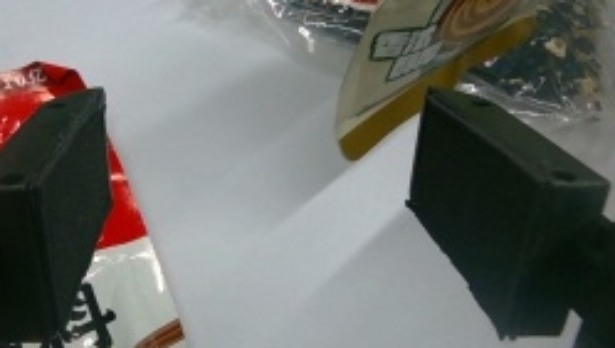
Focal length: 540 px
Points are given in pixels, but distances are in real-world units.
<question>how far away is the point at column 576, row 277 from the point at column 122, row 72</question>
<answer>Approximately 0.236 meters.</answer>
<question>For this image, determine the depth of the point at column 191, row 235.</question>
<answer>Approximately 0.211 meters.</answer>
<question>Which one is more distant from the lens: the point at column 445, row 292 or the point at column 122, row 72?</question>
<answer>The point at column 122, row 72.</answer>
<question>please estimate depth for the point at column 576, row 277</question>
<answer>Approximately 0.084 meters.</answer>
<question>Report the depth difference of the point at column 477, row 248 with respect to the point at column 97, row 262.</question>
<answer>Approximately -0.091 meters.</answer>
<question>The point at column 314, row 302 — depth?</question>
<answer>Approximately 0.204 meters.</answer>
